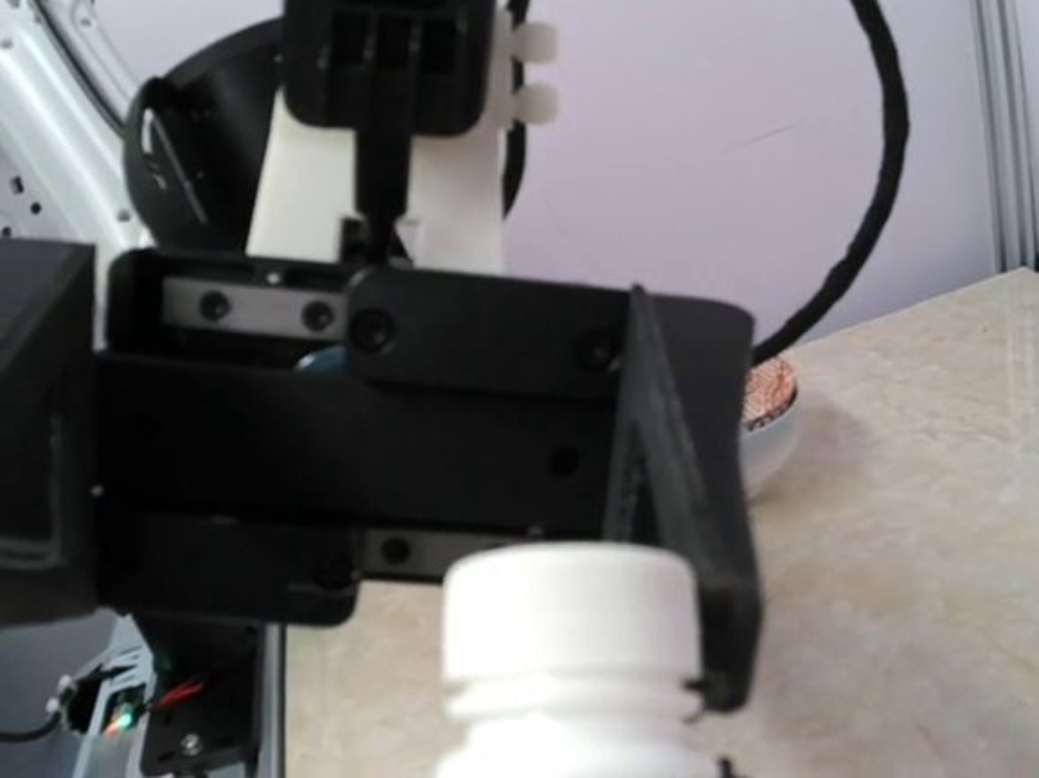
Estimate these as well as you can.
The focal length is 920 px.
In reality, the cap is 0.5 inches wide.
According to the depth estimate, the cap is 3.1 inches from the camera.
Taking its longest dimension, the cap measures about 1.0 inches.
